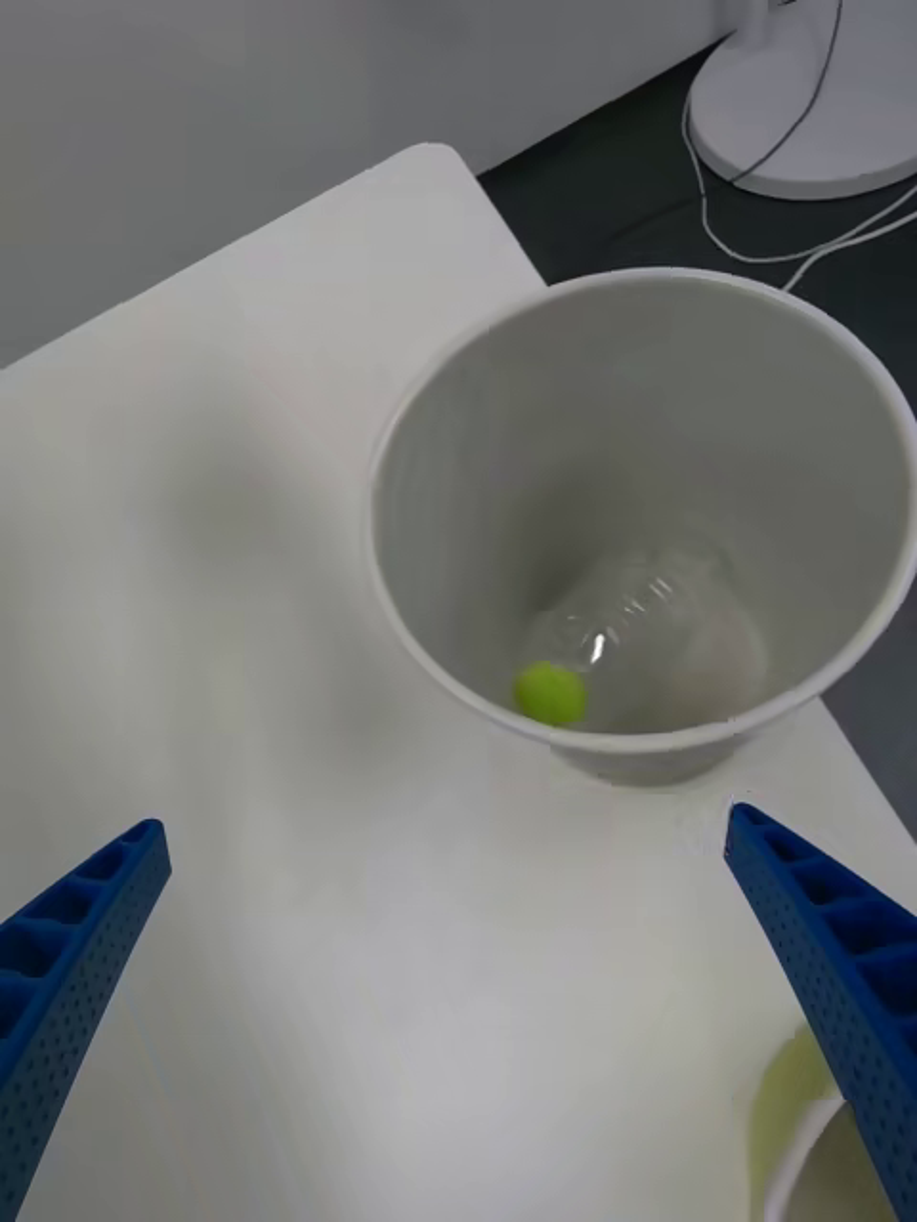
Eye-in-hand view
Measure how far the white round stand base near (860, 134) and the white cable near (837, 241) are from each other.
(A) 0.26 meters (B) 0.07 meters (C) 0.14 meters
(A) 0.26 meters
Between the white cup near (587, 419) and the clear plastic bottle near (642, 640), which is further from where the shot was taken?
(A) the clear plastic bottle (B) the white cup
(A) the clear plastic bottle
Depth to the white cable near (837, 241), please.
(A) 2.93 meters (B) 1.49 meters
(B) 1.49 meters
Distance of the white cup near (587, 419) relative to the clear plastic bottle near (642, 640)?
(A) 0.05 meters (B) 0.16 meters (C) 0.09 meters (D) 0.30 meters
(B) 0.16 meters
